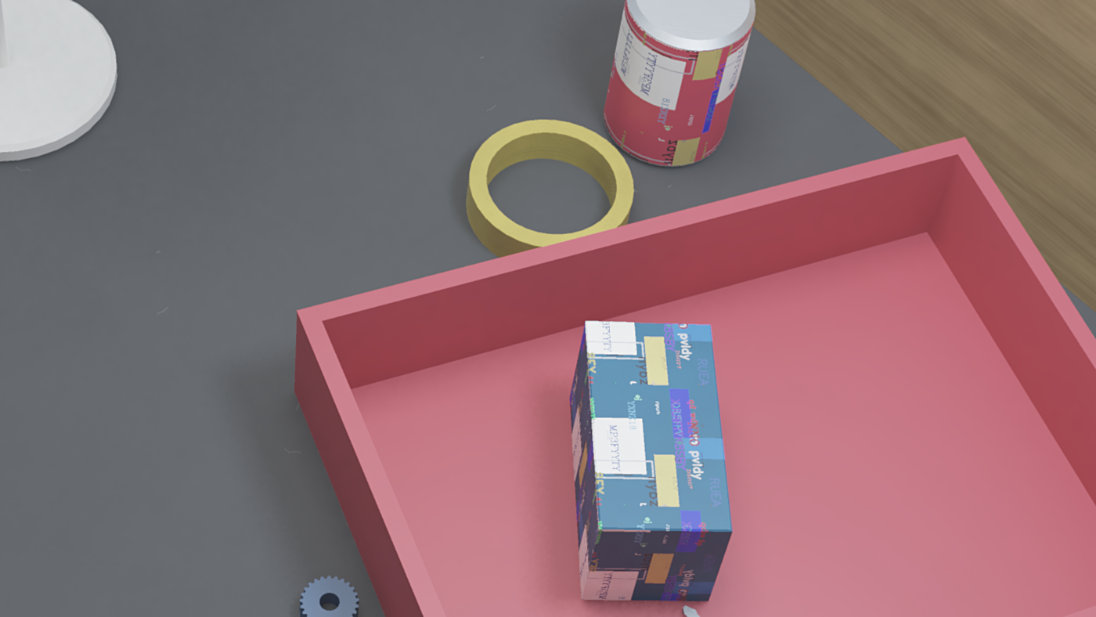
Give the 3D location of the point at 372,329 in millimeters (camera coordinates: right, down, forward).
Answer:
(-93, 11, 1179)

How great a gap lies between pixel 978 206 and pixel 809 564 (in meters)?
0.23

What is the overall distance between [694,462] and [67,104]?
1.440 feet

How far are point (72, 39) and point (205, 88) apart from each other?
3.28 inches

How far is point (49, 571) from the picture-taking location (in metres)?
1.14

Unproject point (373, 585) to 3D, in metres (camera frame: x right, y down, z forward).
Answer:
(-0.090, 0.142, 1.151)

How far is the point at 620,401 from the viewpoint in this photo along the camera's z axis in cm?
114.4

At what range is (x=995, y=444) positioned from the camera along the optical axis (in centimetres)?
124.3

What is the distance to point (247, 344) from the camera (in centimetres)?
123.1

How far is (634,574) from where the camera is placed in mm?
1137

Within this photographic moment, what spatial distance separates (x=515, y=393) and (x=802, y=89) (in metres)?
0.30

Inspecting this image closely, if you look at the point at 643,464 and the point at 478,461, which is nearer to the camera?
the point at 643,464

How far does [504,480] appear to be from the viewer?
119.4 cm

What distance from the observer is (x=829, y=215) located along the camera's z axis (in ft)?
4.16

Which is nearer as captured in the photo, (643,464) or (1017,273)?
(643,464)

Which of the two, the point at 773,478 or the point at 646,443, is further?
the point at 773,478

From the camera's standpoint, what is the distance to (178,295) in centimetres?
124.6
